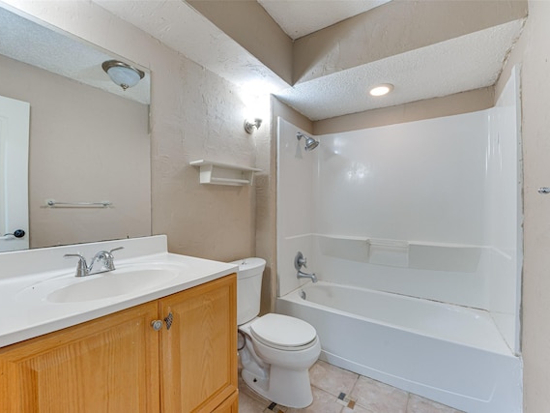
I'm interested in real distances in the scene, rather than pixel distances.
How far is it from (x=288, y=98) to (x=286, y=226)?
1112mm

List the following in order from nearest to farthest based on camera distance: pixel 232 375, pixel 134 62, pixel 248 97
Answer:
pixel 232 375 → pixel 134 62 → pixel 248 97

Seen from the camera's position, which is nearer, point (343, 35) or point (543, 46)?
point (543, 46)

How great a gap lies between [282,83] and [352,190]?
4.04 ft

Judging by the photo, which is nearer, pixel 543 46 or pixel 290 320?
pixel 543 46

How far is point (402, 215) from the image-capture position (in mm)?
2285

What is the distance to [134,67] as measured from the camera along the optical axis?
126cm

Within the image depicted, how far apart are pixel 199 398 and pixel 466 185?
233 centimetres

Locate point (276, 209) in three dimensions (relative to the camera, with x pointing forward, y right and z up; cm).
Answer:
(208, 1, -2)

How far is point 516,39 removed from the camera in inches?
54.7

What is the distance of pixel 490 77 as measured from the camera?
6.00 ft

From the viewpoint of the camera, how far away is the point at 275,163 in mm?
2068

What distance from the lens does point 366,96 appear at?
209cm

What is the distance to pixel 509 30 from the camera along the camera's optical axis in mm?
1323

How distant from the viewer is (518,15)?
1.25 metres

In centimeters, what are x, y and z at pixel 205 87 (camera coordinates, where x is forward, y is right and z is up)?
(164, -48, 80)

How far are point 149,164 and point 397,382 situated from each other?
2.06 meters

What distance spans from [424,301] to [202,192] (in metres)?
2.00

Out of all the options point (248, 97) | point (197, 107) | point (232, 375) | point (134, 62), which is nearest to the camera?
point (232, 375)

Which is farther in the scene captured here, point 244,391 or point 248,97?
point 248,97

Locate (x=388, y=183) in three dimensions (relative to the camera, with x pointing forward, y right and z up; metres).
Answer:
(2.34, 1.04, 0.22)

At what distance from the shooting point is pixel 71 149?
1.06 m

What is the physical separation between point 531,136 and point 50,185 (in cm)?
222
